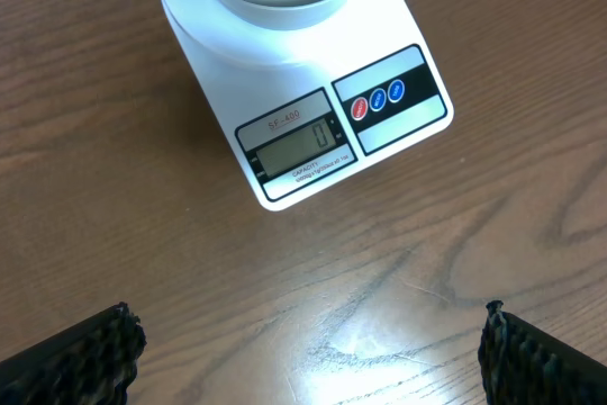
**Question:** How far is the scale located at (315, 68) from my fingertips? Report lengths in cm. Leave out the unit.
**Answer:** 19.5

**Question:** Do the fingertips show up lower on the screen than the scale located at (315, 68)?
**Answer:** yes

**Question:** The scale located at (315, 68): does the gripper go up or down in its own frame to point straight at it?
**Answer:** up

